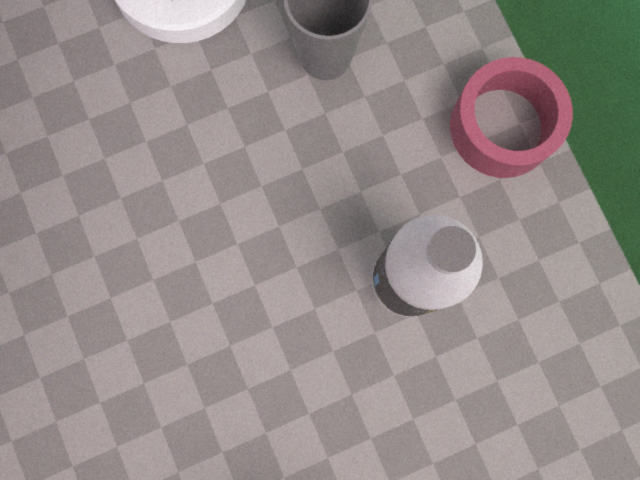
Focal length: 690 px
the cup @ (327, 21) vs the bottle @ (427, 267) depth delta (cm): 19.5
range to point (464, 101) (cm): 62.1
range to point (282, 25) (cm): 68.2
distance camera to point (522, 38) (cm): 106.5
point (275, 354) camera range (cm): 63.2
